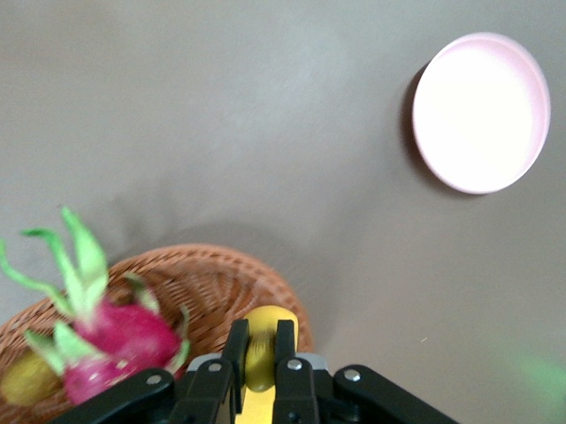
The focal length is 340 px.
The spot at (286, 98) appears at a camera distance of forty-one centimetres.
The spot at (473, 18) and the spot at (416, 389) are fifty-one centimetres apart.
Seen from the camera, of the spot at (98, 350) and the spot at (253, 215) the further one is the spot at (253, 215).
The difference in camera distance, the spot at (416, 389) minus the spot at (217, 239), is seven centimetres.
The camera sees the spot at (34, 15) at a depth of thirty-five centimetres.
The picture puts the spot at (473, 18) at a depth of forty-four centimetres.
